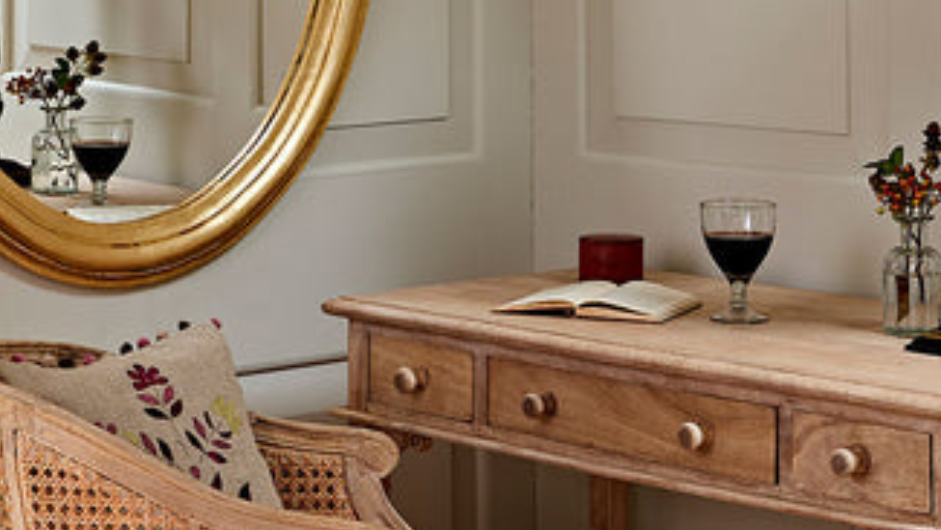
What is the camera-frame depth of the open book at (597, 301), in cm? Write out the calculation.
Edge pixels: (521, 296), (697, 306)
Physical size across the line of sight ≈ 23.7 cm
Apparent size = √((697 − 521)² + (306 − 296)²) = 176 px
Focal length ≈ 2420 px
Distance = focal length × physical size ÷ apparent size = 2420 × 23.7 ÷ 176 = 325.9 cm
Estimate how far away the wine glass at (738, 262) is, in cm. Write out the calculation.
Edge pixels: (737, 198), (737, 324)
Physical size across the line of sight ≈ 16.6 cm
Apparent size = 324 − 198 = 126 px
Distance = focal length × physical size ÷ apparent size = 2420 × 16.6 ÷ 126 = 318.8 cm
